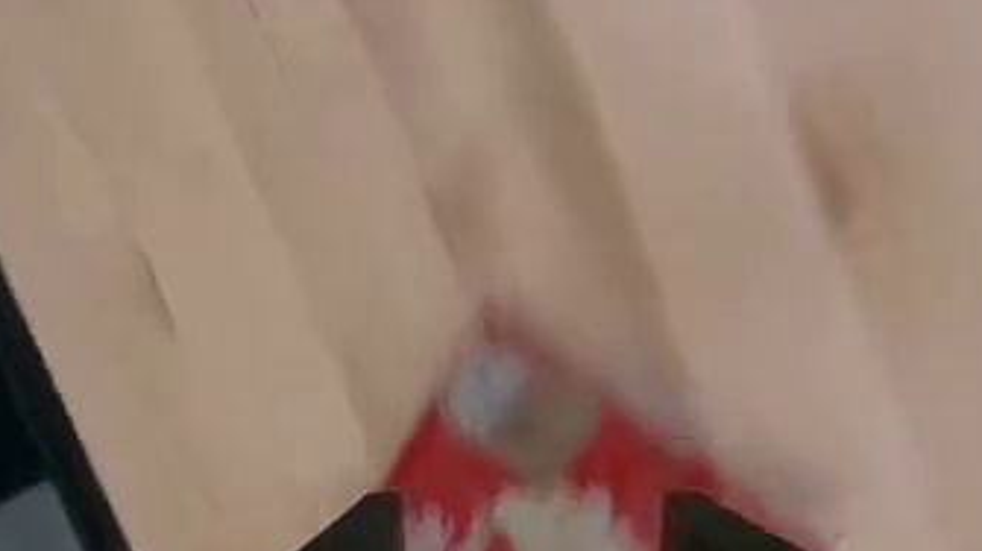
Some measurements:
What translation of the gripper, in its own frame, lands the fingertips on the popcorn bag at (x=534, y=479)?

Right 1.2 cm, down 6.5 cm and forward 13.5 cm.

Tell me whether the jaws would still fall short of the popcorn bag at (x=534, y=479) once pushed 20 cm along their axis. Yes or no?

No.

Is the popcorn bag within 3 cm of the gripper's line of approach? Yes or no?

No.

